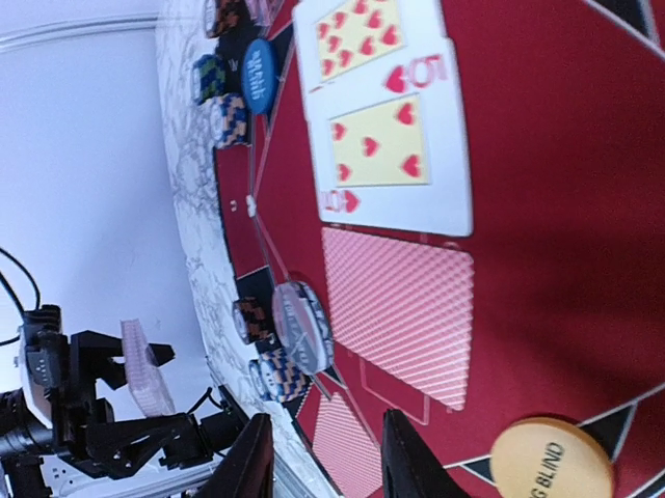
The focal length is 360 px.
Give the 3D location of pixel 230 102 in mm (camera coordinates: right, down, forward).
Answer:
(-66, -102, 234)

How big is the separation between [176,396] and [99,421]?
538 millimetres

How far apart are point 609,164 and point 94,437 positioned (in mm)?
290

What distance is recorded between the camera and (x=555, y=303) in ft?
0.273

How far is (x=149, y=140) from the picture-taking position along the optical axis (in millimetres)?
623

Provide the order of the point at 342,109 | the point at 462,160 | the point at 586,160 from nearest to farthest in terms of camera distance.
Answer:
the point at 586,160
the point at 462,160
the point at 342,109

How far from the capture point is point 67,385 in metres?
0.203

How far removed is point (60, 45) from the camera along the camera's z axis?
0.514m

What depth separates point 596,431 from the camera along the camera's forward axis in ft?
0.238

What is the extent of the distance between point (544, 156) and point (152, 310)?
72.7cm

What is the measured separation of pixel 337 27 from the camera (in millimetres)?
135

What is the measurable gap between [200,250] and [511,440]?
1.517ft

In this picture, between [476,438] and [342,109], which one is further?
[342,109]

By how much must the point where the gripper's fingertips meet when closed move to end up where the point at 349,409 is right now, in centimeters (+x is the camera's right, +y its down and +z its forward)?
(1.4, 4.4, 10.3)

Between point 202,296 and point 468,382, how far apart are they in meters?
0.512

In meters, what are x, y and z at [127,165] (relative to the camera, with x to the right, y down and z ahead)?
(-0.378, -0.156, 0.608)

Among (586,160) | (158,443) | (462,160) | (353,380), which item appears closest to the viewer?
(586,160)

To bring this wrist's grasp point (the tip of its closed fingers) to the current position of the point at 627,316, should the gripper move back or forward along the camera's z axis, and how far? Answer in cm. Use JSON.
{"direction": "back", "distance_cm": 2.9}

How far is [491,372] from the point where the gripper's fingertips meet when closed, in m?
0.057

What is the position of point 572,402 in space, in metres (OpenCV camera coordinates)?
(0.072, 0.045, 0.080)

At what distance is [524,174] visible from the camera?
0.085m

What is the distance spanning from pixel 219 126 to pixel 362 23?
150 mm

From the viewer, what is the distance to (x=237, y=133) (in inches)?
9.55

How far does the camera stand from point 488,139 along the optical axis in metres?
0.092

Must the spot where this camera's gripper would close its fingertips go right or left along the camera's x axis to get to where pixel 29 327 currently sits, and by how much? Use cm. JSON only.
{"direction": "left", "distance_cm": 17.2}

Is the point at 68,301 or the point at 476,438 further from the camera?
the point at 68,301
